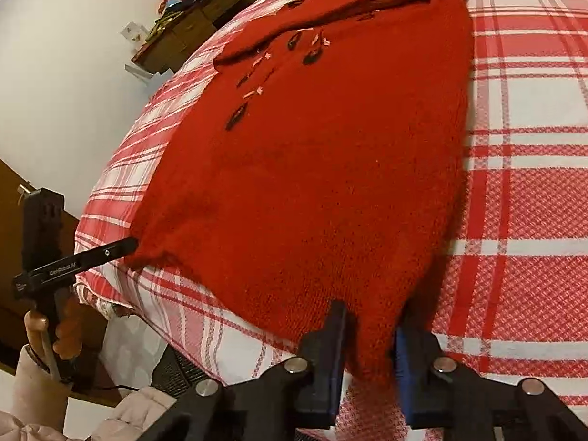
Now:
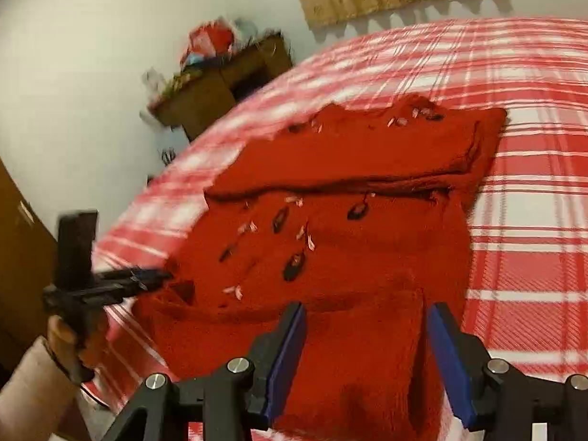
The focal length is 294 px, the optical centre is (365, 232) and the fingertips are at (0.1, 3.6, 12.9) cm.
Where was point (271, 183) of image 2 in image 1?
[281, 27]
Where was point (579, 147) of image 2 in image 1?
out of view
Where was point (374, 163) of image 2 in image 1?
out of view
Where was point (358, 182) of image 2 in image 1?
[362, 4]
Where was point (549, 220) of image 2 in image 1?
[533, 3]
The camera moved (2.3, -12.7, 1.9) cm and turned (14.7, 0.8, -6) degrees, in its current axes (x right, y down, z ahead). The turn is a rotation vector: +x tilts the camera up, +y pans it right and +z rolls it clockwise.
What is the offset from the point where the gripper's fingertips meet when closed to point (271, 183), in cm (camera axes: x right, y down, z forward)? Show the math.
In image 1: (281, 27)
Lens distortion: too large to triangulate
Depth by eye: about 32.8 cm
Right of the camera: about -10.9 cm
Down from the camera: about -5.7 cm
Offset = (right, down, depth) - fingertips = (-10.9, -5.7, 32.8) - (0.1, 3.6, 12.9) = (-11.0, -9.3, 19.9) cm
Between the fingers? no
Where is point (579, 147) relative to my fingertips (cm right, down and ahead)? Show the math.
In image 1: out of view, so can't triangulate
Depth by eye: about 23.1 cm
Right of the camera: about 21.7 cm
Down from the camera: about -8.6 cm
Offset = (right, down, depth) - fingertips = (21.7, -8.6, 23.1) - (0.1, 3.6, 12.9) = (21.6, -12.2, 10.2) cm
Between the fingers? no
